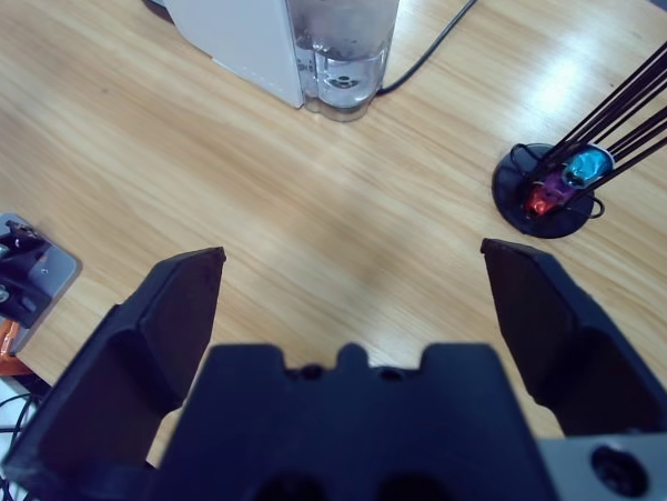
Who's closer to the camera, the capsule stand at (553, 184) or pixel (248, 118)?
I'd say the capsule stand at (553, 184).
